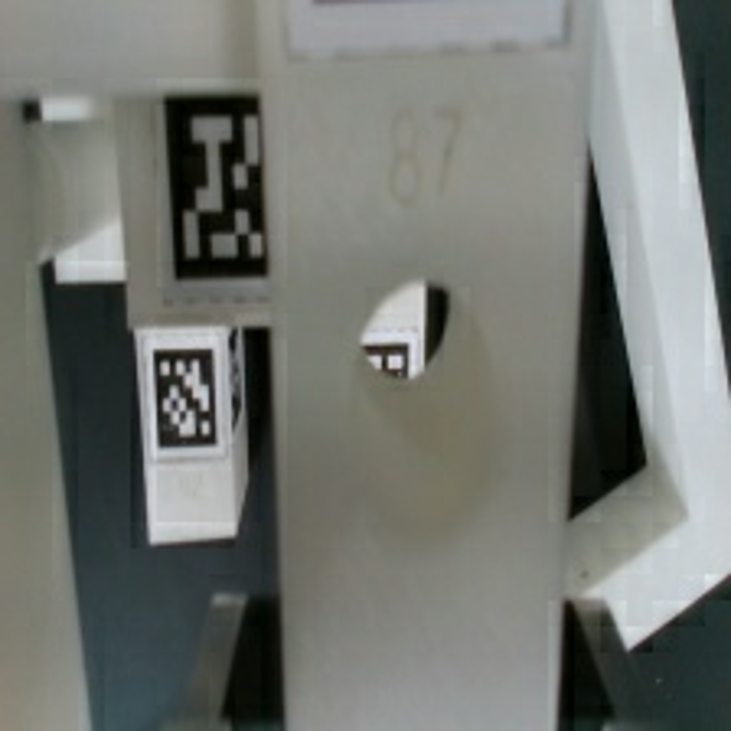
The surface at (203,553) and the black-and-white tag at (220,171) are 5.6 inches apart.
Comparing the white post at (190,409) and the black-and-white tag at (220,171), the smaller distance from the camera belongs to the black-and-white tag.
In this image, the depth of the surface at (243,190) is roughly 4.0 inches.
